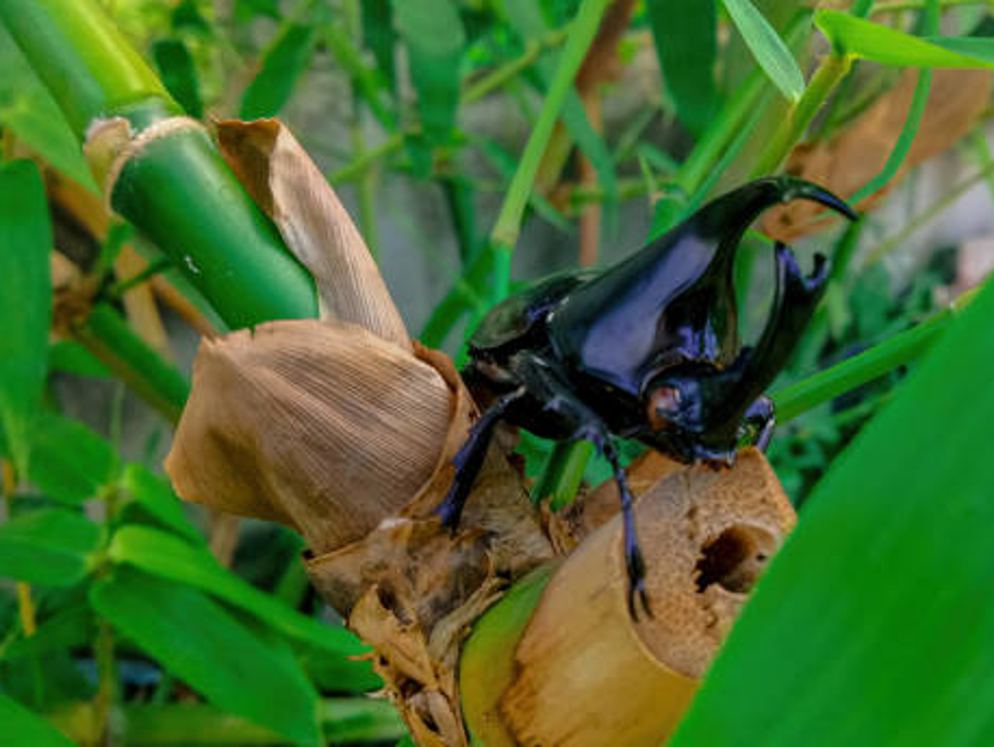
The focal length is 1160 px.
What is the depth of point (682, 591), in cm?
13.2
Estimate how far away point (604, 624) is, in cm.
13.1
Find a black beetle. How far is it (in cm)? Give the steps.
Position in the image: (643, 350)
Edges: (439, 507), (851, 216)
Apparent size = sqrt((851 - 439)^2 + (507 - 216)^2) = 504 px
Actual size ≈ 6.5 cm
Distance = focal length * actual size / apparent size = 1160 * 6.5 / 504 = 15.0 cm
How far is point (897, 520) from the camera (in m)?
0.091
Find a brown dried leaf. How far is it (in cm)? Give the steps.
Position in the image: (311, 428)
Edges: (176, 431), (463, 428)
Apparent size = sqrt((463 - 176)^2 + (431 - 428)^2) = 287 px
Actual size ≈ 3.5 cm
Distance = focal length * actual size / apparent size = 1160 * 3.5 / 287 = 14.1 cm
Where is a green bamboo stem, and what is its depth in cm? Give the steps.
Position in the image: (860, 368)
Edges: (775, 413), (953, 315)
Apparent size = sqrt((953 - 775)^2 + (413 - 315)^2) = 203 px
Actual size ≈ 3.0 cm
Distance = focal length * actual size / apparent size = 1160 * 3.0 / 203 = 17.1 cm
